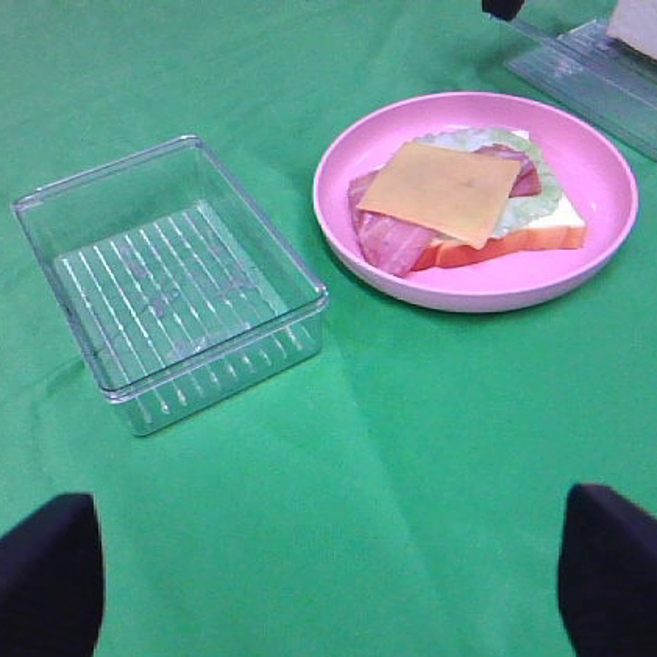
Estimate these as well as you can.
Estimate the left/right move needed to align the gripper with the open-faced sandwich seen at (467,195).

Right by 97 millimeters.

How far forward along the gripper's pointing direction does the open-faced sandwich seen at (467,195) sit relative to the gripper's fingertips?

401 millimeters.

